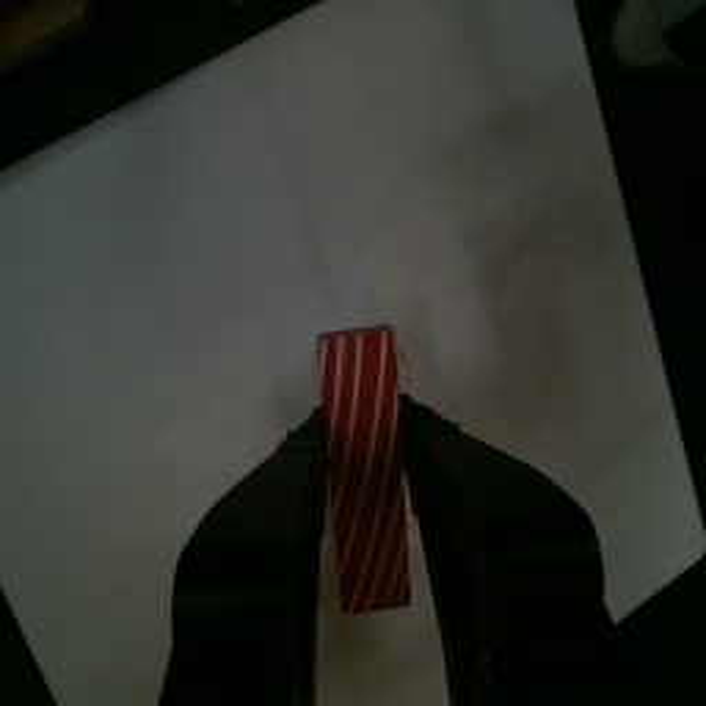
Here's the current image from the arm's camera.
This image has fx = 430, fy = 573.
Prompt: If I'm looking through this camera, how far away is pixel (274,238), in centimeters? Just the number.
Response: 14.3

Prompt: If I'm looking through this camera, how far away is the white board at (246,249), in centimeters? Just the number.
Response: 14.3

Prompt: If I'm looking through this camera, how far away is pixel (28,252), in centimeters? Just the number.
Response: 13.6

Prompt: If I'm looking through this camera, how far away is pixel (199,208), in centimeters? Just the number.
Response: 14.0

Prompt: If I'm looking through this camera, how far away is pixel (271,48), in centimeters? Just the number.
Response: 13.8

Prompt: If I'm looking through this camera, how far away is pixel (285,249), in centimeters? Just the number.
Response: 14.4

